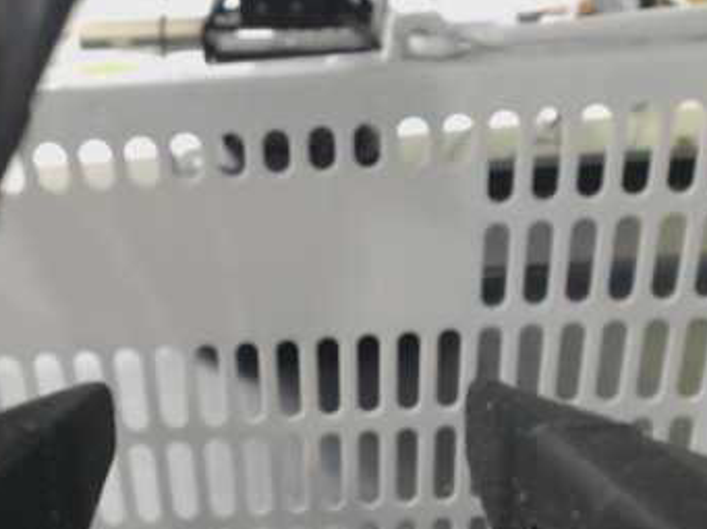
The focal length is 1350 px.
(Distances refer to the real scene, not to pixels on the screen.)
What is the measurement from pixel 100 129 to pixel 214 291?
55 mm

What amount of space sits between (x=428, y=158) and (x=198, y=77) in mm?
66

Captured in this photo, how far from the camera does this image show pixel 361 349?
373 mm

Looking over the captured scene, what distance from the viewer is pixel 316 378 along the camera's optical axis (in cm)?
39.4

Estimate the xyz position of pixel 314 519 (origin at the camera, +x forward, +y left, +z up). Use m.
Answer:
(0.409, 0.012, -0.078)

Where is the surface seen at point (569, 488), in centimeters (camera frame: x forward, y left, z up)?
(11.8, -1.9, -2.0)

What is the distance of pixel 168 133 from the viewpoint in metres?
0.37

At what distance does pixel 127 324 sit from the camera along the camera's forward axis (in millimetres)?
383

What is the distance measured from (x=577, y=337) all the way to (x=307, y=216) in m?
0.08

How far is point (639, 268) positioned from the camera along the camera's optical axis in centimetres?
39.2

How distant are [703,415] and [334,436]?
0.370 feet

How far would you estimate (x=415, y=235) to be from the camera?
38.1 centimetres

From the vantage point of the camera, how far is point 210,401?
1.267 feet

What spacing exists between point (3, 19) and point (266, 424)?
19.5cm

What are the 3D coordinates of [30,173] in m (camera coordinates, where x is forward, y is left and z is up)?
(0.371, 0.089, 0.025)

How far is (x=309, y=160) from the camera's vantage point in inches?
14.25

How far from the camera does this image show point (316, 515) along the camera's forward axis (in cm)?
40.8

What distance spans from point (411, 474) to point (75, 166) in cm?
13.0
